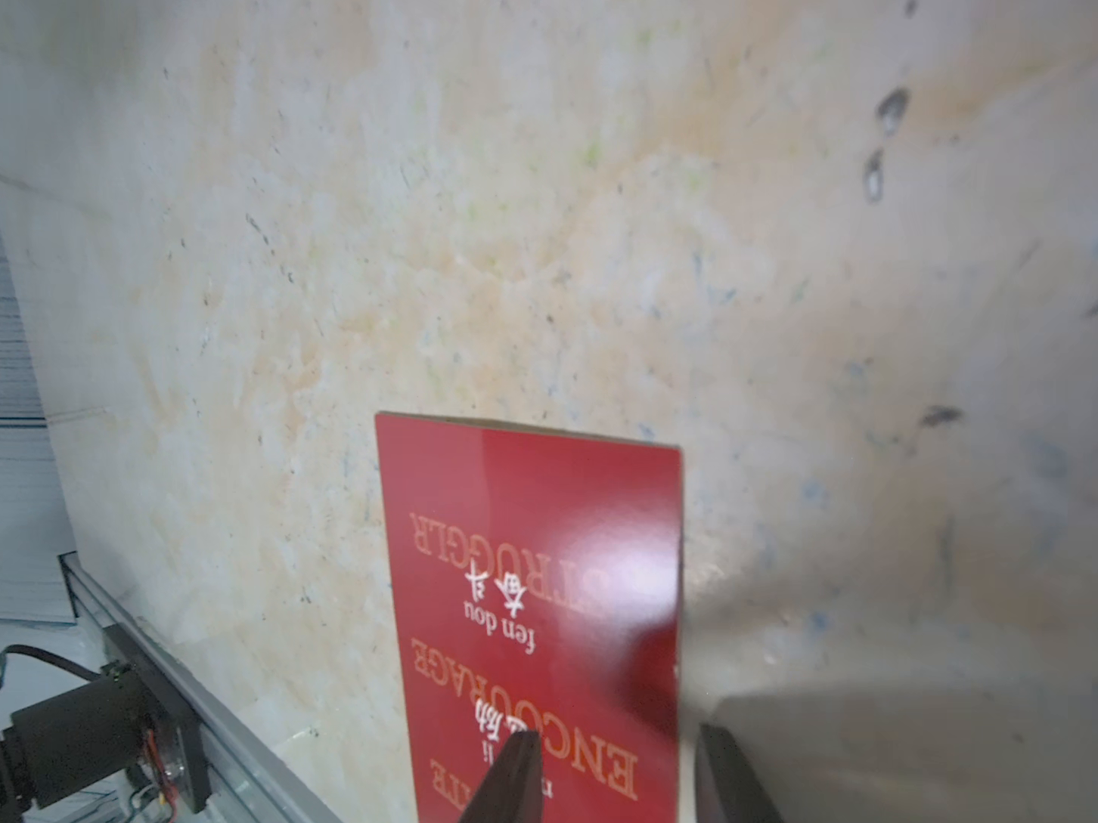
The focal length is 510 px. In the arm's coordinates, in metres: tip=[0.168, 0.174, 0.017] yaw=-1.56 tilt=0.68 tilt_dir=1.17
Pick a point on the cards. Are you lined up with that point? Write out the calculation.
Cards: at (536, 582)
Spot straight below the gripper: (645, 719)
Error right in the picture ~ -0.029 m
Error up in the picture ~ 0.019 m
Picture right, in the arm's axes = (cos(yaw), sin(yaw)) = (cos(-1.56), sin(-1.56)) = (0.011, -1.000)
Picture up, in the arm's axes = (-sin(yaw), cos(yaw)) = (1.000, 0.011)
Move = error right * picture right + error up * picture up = -0.029 * (0.011, -1.000) + 0.019 * (1.000, 0.011) = (0.019, 0.029) m
Target = tip + move = (0.168, 0.174) + (0.019, 0.029) = (0.187, 0.203) m
Length of the move = sqrt(0.019**2 + 0.029**2) = 0.035 m
Lined up (within 0.02 m)? 0.035 >= 0.02, so no
